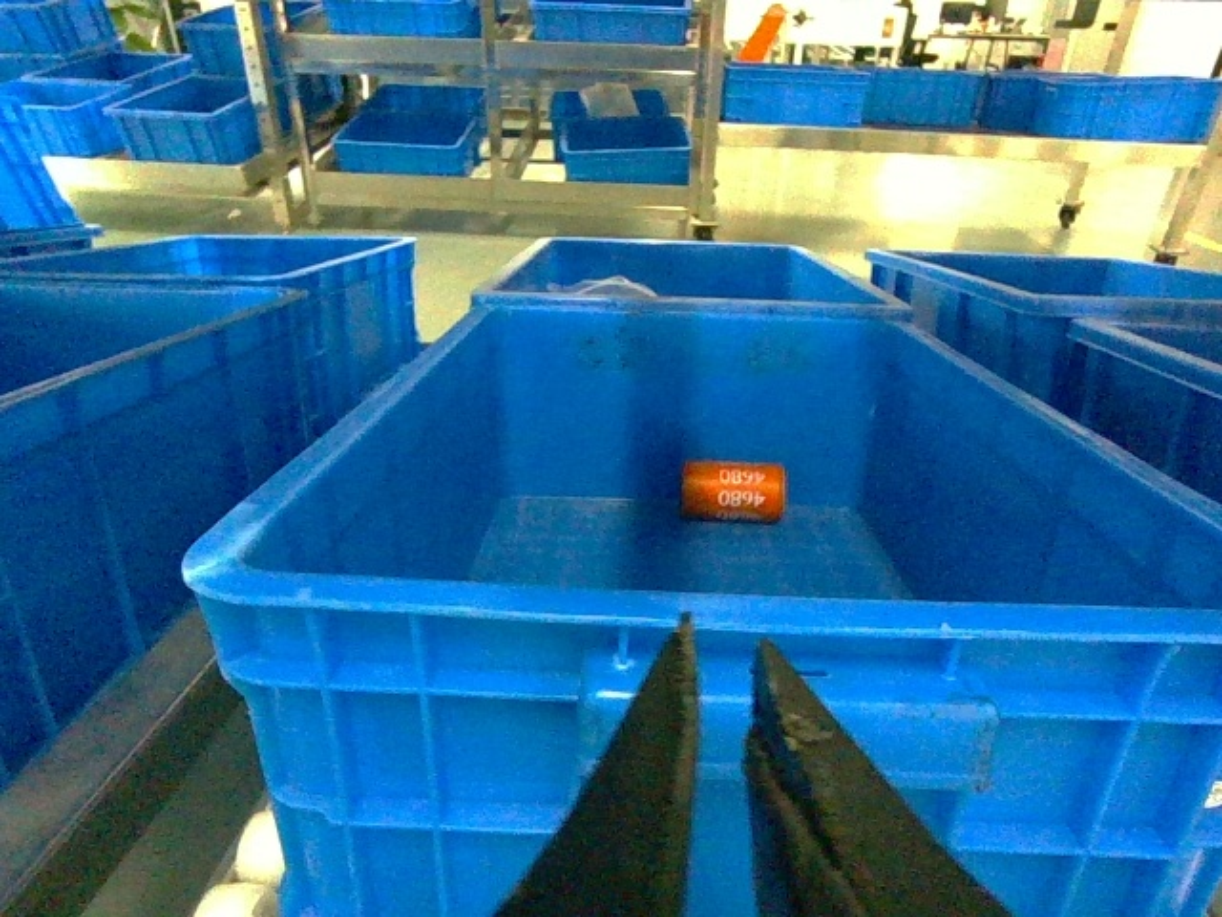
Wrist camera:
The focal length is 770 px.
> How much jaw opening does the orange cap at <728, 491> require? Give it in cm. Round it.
About 4 cm, judging by the image.
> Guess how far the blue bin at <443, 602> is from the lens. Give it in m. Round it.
I'd estimate 0.19 m.
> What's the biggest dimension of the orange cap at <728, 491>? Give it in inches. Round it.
That's around 3 in.
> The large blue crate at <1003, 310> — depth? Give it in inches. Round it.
Roughly 26 in.
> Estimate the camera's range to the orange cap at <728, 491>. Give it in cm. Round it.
Looks like 58 cm.
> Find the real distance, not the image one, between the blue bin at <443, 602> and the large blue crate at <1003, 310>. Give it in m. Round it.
That's roughly 0.63 m.
